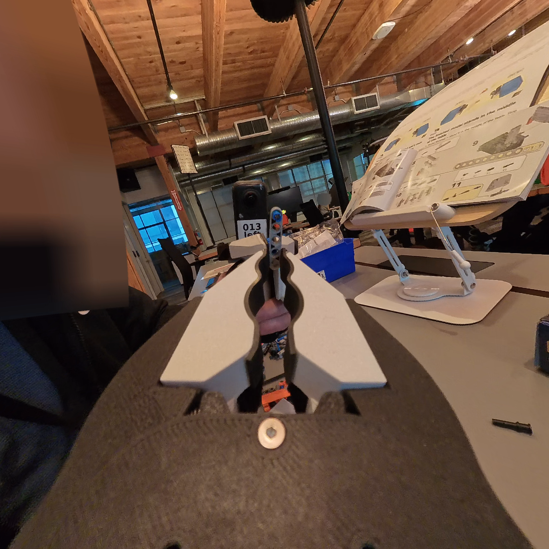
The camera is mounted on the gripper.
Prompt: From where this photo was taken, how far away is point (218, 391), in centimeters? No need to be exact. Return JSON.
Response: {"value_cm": 6}

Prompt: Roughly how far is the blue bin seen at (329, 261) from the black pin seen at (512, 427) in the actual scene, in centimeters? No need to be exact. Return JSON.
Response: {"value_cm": 50}

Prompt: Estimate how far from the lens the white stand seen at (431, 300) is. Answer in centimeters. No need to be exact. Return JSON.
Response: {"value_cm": 42}

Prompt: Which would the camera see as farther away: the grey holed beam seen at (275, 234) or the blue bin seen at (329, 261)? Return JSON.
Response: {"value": "blue bin"}

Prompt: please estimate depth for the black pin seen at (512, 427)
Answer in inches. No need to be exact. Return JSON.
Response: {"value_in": 8}

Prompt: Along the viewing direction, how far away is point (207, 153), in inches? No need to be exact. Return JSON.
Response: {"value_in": 183}

